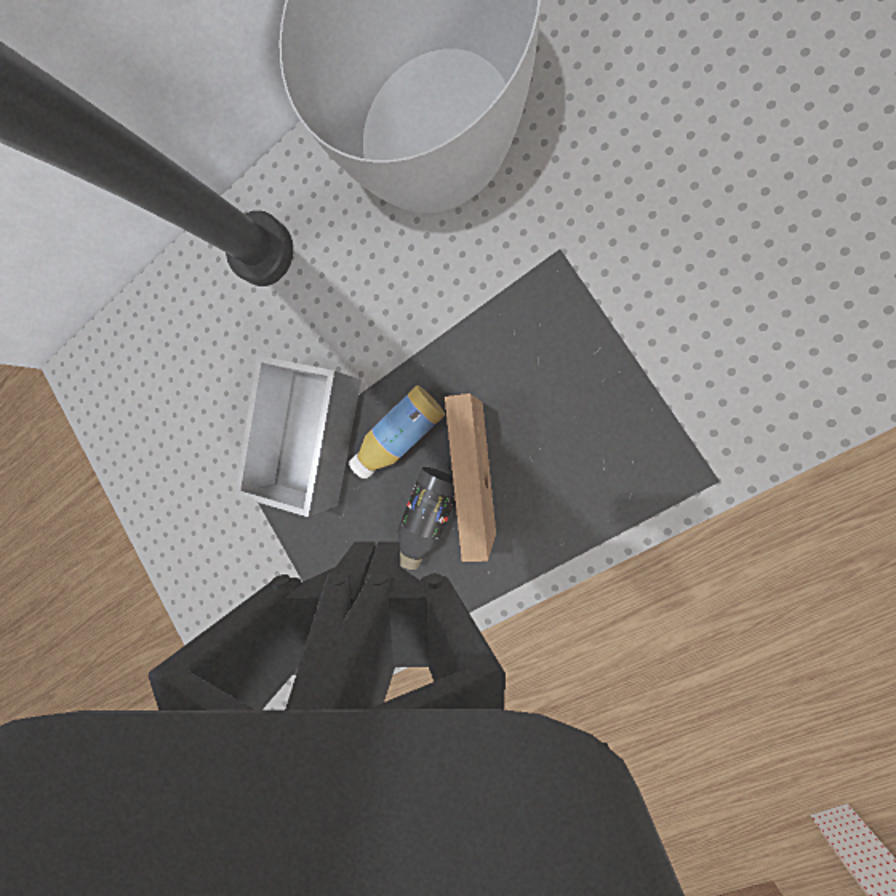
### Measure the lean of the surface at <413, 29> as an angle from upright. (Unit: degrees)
19°.

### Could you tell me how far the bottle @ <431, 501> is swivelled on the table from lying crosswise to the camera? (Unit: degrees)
68°.

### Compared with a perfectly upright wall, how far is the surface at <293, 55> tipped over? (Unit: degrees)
3°.

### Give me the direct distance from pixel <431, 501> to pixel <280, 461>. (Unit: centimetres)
22.8 centimetres.

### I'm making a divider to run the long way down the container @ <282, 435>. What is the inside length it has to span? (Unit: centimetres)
15.4 centimetres.

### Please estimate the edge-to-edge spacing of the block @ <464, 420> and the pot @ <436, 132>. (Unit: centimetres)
20.7 centimetres.

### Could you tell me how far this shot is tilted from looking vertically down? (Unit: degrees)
13°.

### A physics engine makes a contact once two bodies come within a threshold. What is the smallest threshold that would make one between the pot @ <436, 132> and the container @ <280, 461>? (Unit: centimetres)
18.9 centimetres.

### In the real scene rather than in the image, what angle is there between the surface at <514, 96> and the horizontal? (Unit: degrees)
84°.

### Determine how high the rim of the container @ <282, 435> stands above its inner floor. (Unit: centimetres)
6.0 centimetres.

